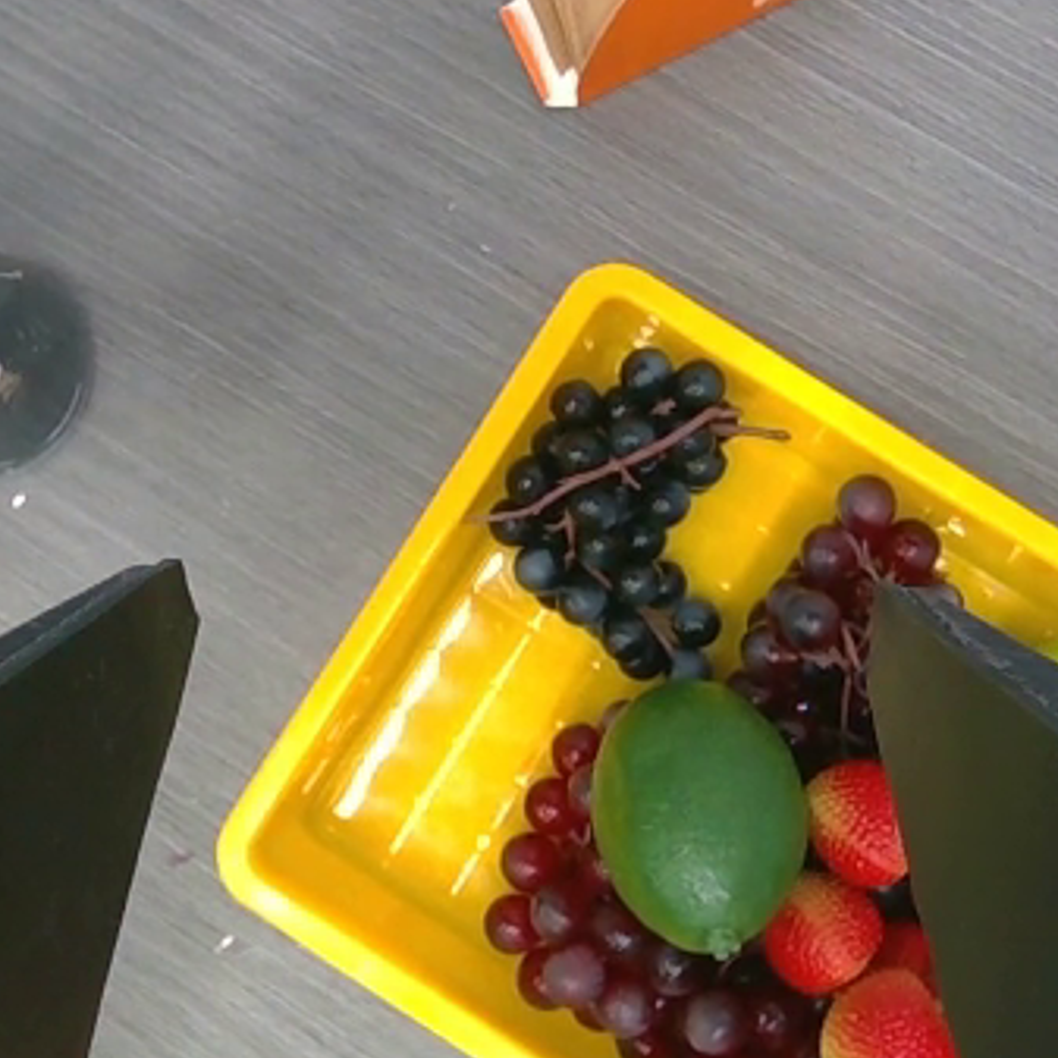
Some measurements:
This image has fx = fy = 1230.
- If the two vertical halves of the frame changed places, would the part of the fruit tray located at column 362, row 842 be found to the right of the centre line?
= yes
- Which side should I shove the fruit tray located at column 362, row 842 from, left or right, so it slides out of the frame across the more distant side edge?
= left
